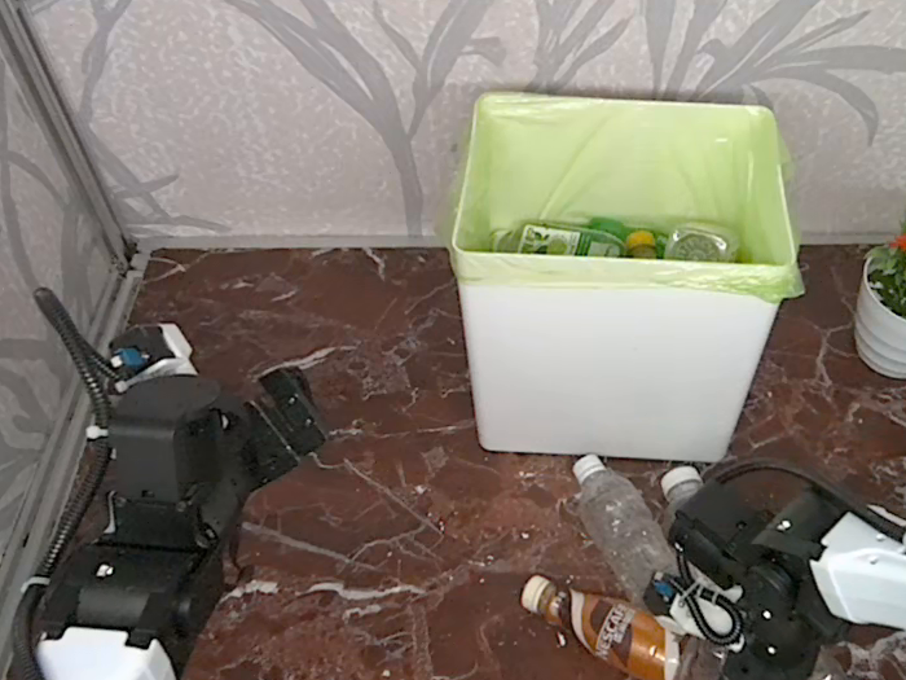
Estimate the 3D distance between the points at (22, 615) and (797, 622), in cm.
50.9
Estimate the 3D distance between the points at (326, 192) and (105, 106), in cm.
27.3
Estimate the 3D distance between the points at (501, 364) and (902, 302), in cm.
47.2
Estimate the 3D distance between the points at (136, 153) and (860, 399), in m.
0.915
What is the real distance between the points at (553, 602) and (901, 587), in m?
0.391
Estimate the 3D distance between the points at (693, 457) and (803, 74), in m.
0.462
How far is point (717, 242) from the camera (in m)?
0.890
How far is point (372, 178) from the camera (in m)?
1.203
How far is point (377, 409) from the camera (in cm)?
108.2
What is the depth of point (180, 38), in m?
1.055
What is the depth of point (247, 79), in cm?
109.9
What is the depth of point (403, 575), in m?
0.947
